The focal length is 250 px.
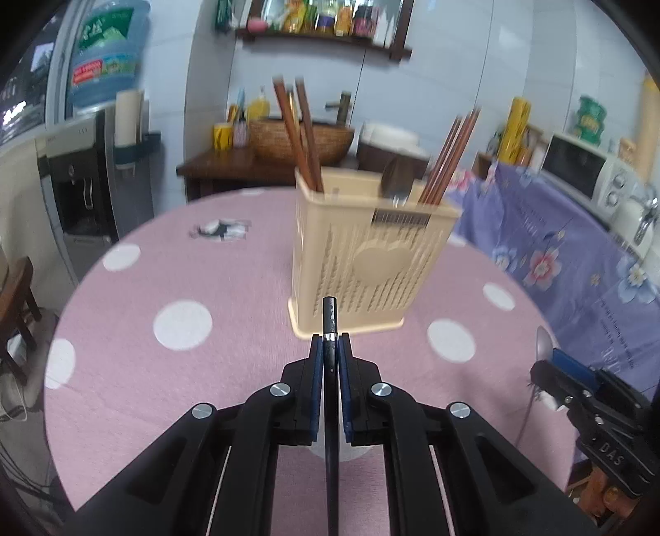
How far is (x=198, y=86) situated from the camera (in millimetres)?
613

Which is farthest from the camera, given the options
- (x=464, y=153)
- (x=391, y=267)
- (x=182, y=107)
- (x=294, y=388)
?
(x=464, y=153)

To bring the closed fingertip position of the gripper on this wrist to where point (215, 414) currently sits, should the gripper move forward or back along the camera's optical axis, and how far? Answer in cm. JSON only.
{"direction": "back", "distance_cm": 6.8}

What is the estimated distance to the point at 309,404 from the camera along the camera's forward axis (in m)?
0.07

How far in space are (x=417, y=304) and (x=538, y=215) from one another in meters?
0.79

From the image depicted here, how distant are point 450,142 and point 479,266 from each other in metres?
0.32

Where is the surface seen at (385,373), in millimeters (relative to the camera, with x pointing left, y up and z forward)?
(-55, -99, 240)

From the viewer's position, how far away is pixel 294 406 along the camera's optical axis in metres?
0.07

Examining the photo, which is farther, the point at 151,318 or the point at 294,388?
the point at 151,318

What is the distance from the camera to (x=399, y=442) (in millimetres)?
53

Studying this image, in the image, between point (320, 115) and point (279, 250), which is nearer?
point (279, 250)

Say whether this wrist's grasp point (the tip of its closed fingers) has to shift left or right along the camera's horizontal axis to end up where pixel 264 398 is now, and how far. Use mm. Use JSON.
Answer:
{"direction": "left", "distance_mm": 20}

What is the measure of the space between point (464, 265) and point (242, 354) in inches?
16.54

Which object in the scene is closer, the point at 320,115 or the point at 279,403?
the point at 279,403

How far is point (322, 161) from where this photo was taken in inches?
30.26

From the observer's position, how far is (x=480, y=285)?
40.1 centimetres

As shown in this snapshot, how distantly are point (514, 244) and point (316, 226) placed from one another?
3.158ft

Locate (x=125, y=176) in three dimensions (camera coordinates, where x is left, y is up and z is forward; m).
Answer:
(0.629, 0.306, 0.537)

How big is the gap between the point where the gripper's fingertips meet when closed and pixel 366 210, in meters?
0.10

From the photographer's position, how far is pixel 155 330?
0.22 metres

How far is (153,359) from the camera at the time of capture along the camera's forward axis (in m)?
0.20

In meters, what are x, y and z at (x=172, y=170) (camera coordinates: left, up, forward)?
(0.573, 0.383, 0.729)

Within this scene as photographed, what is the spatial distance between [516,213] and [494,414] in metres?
0.92

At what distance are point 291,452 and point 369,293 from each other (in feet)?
0.52

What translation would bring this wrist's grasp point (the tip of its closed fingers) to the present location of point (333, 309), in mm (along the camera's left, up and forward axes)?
(-1, 17, 4)

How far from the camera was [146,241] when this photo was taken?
1.103ft

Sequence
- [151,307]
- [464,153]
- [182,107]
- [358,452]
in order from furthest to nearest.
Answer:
[464,153] > [182,107] > [151,307] > [358,452]
